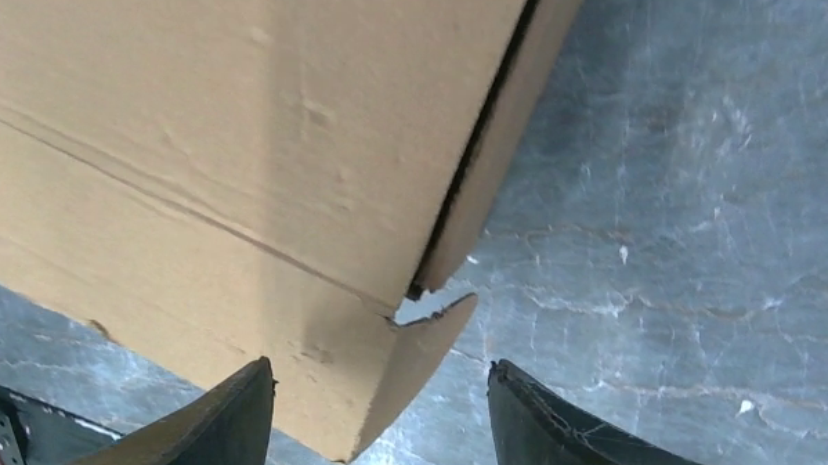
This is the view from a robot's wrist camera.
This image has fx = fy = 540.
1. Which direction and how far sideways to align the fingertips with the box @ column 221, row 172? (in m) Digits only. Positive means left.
0.044
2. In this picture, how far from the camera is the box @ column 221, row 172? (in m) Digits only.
0.150
